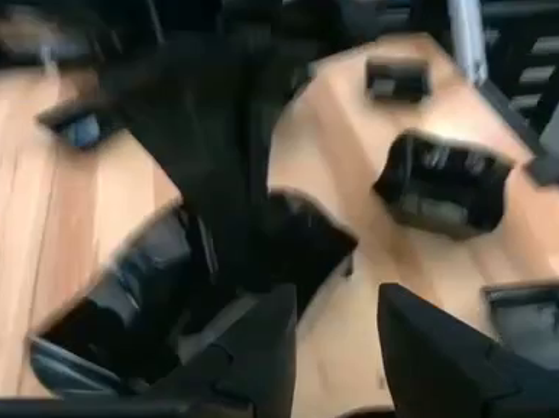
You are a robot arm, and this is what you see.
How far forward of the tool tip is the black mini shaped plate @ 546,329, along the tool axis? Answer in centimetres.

Approx. 15.1 centimeters.

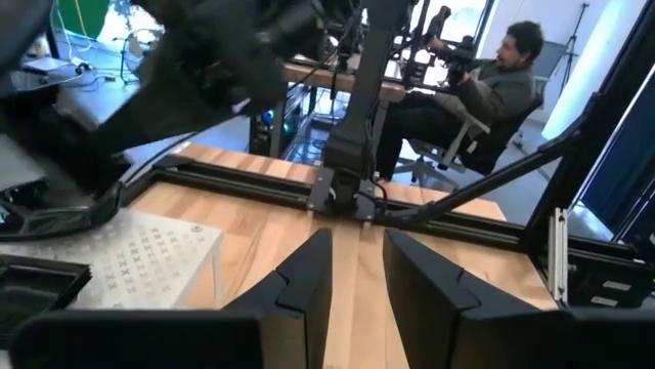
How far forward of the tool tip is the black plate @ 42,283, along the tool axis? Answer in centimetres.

Approx. 9.1 centimeters.

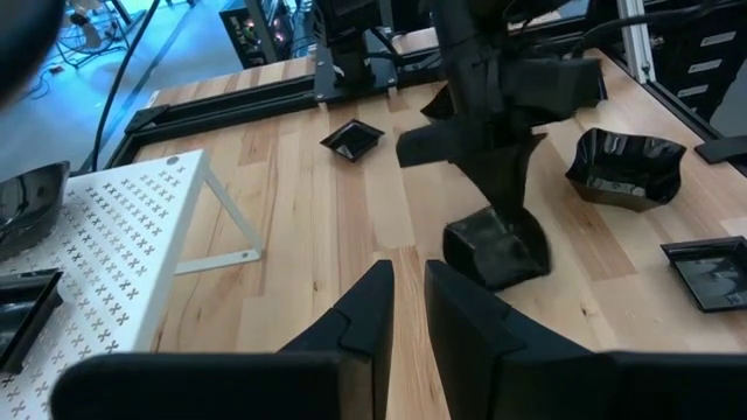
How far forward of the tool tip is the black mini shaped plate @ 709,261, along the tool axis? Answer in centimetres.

Approx. 17.5 centimeters.

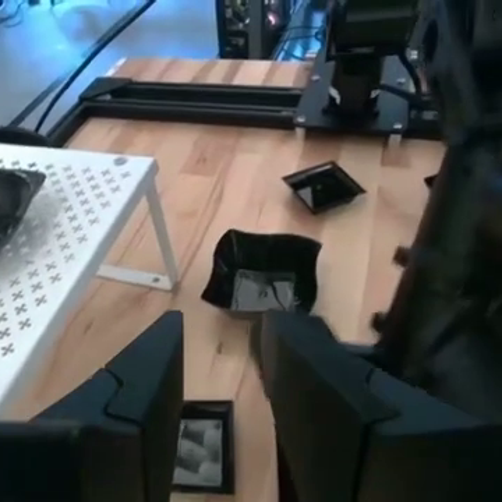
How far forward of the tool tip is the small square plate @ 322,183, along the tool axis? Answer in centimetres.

Approx. 37.2 centimeters.

